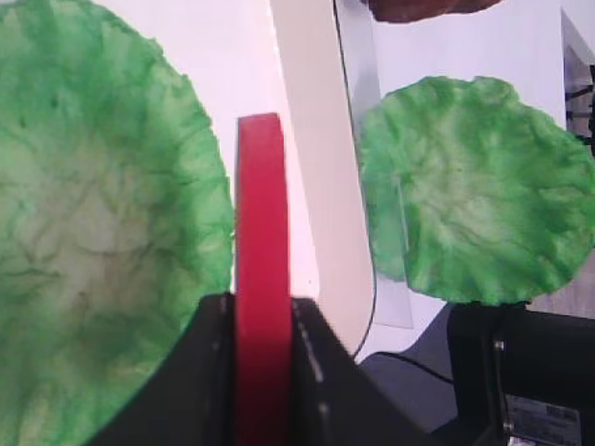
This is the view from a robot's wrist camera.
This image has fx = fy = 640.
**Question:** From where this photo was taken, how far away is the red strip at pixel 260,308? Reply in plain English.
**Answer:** Measured from the camera, the red strip at pixel 260,308 is 9.8 cm away.

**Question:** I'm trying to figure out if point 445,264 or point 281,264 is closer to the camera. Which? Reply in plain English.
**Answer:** Comparing point 445,264 and point 281,264, the smaller distance from the camera belongs to point 281,264.

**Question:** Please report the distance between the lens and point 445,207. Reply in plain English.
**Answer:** Looking through the camera, point 445,207 is about 31.2 cm away.

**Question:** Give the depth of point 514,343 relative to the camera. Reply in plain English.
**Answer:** Judging by eye, point 514,343 is 46.7 cm from the camera.

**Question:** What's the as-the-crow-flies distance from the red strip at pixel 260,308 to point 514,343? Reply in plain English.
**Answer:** Taking depth into account, the red strip at pixel 260,308 and point 514,343 are 40.6 cm apart.

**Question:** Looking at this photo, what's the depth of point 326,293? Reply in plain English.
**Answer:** Point 326,293 lies at roughly 29.4 cm from the camera.

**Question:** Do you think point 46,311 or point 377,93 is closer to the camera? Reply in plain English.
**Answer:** In this photo, of point 46,311 and point 377,93, the one closer to the camera is point 46,311.

